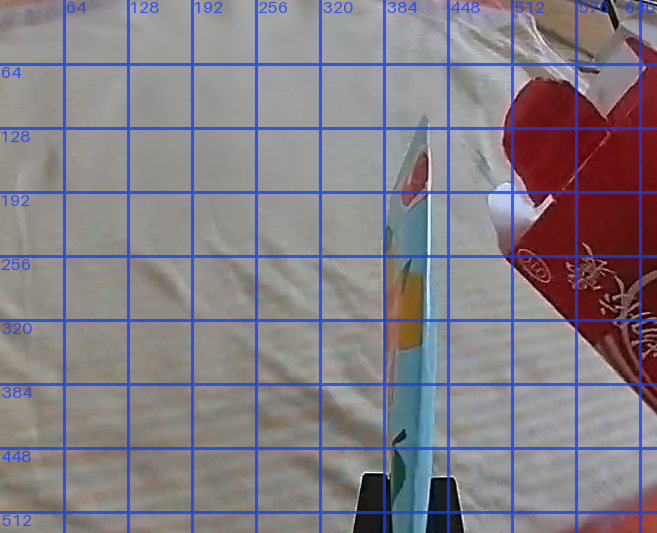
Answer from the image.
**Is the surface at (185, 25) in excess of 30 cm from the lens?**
yes

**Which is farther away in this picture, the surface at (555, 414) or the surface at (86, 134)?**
My answer is the surface at (86, 134).

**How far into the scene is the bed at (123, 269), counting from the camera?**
The camera is 29.1 cm from the bed at (123, 269).

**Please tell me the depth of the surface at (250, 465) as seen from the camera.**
I'd say 23.8 cm.

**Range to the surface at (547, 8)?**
Roughly 152.8 cm from the viewpoint.

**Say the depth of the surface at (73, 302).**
It's about 27.4 cm away.

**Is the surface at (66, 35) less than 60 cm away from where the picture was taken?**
yes

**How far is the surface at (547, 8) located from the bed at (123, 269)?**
Best guess: 159.3 cm.

